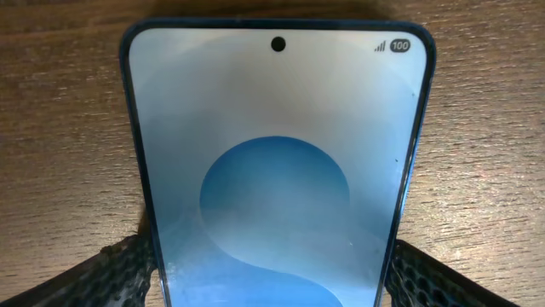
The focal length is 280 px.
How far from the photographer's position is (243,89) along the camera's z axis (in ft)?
0.213

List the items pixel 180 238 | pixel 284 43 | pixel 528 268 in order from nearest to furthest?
pixel 284 43
pixel 180 238
pixel 528 268

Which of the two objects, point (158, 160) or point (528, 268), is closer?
point (158, 160)

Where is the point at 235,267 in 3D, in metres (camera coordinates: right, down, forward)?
(-0.012, 0.035, 0.086)

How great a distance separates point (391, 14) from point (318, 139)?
0.038 metres

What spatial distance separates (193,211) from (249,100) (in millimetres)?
36

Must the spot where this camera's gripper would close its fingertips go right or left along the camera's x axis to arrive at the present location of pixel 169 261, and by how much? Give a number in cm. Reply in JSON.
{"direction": "left", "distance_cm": 3.1}

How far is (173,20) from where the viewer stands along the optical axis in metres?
0.061

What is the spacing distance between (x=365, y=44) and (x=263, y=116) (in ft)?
0.092

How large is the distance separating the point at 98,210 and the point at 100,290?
0.031 m

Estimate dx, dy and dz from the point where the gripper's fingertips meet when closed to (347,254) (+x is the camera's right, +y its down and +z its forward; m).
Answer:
(0.023, -0.003, -0.012)

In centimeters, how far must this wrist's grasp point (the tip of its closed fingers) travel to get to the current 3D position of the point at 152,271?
4.2

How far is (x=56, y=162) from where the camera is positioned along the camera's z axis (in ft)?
0.277

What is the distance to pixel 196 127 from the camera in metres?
0.069

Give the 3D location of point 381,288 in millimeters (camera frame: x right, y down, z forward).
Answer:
(36, 44, 91)

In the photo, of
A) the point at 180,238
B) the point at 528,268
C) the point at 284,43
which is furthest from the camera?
the point at 528,268

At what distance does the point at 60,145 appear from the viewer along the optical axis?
83 millimetres

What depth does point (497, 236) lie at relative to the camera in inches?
3.86

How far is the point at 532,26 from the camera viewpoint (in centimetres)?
7.3

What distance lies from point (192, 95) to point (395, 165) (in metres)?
0.054

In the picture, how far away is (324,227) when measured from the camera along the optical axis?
0.079 meters

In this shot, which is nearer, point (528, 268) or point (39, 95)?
point (39, 95)

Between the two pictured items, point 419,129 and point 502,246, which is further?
point 502,246

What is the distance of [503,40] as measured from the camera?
0.243 ft

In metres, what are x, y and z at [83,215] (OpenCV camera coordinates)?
(-0.063, 0.020, 0.092)
